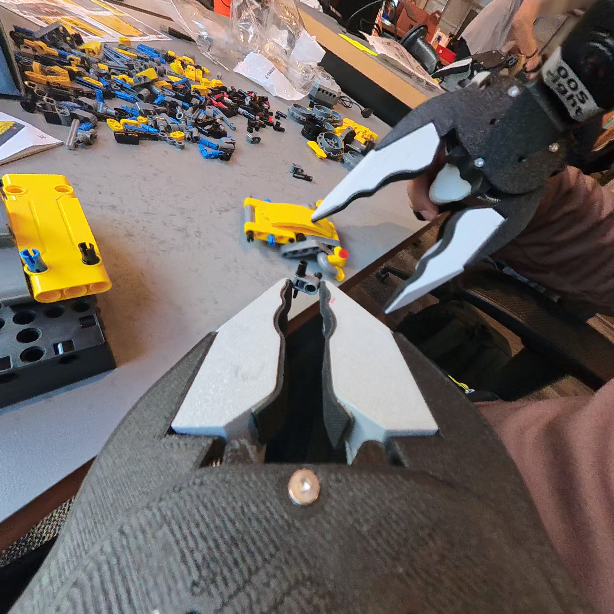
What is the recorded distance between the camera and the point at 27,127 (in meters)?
0.180

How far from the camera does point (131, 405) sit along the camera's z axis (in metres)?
0.113

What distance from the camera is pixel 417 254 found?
1720 millimetres

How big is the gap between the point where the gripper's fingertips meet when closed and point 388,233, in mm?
184

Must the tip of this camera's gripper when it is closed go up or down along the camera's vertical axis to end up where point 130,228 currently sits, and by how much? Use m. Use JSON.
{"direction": "up", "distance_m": 0.036}

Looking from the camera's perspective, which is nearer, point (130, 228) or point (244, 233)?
point (130, 228)

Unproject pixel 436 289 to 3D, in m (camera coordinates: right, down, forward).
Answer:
(0.623, -0.085, 1.234)

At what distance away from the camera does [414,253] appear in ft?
5.623

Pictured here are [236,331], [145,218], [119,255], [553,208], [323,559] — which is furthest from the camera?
[553,208]

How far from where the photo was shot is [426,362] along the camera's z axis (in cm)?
8.2

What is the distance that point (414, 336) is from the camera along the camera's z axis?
2.592ft

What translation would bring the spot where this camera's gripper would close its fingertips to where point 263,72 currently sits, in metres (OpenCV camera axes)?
(-0.070, -0.366, 0.266)

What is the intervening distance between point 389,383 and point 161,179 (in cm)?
22.8

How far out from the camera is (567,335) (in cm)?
29.2

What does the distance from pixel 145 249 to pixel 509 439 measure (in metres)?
0.280

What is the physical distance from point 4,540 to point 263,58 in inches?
23.25

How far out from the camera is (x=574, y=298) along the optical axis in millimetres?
294

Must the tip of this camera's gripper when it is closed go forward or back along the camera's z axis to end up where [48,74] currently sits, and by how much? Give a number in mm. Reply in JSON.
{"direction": "forward", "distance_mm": 71}

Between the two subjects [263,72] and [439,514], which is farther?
[263,72]

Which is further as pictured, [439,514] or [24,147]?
[24,147]

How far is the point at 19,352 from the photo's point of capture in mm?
89

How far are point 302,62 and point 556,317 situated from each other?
0.573 m

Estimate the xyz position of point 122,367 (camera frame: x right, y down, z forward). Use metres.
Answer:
(-0.086, 0.028, 0.120)

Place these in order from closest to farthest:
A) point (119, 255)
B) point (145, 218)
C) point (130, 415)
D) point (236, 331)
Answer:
point (130, 415) → point (236, 331) → point (119, 255) → point (145, 218)

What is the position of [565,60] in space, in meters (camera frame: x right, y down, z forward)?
(0.128, -0.122, 0.127)

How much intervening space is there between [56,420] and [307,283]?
120 mm
